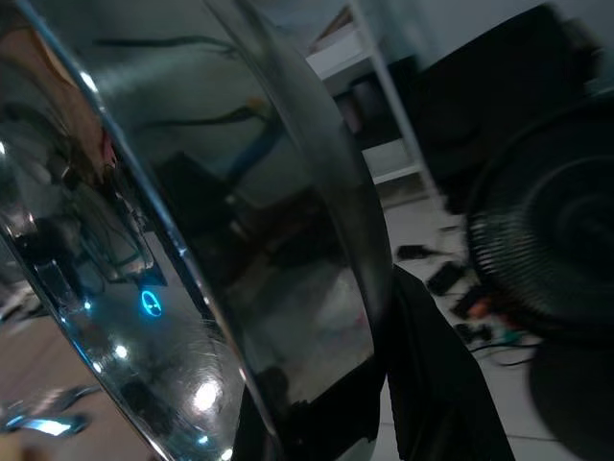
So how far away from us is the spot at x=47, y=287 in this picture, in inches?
7.5 inches or so.
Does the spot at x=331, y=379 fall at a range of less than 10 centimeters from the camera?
yes
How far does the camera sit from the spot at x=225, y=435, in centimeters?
Somewhere near 17.3 centimeters.
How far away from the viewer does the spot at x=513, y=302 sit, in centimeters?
Around 53.5 centimeters.
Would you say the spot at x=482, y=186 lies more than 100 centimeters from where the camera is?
no
